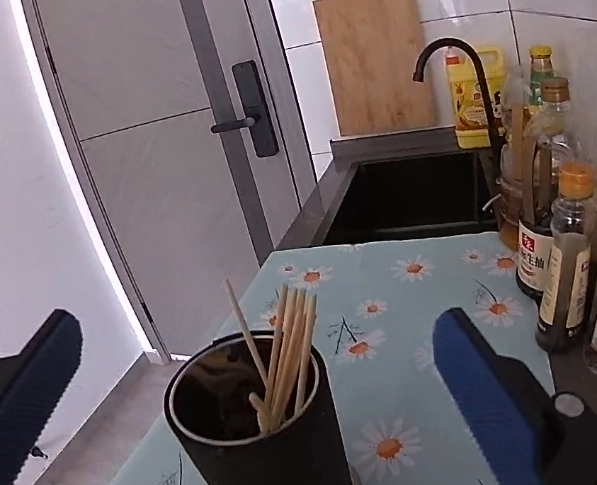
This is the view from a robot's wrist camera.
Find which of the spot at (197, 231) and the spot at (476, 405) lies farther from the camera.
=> The spot at (197, 231) is deeper.
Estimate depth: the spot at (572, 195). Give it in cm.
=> About 33 cm from the camera.
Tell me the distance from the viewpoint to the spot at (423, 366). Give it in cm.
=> It's about 45 cm away.
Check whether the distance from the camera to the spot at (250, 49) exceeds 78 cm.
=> Yes
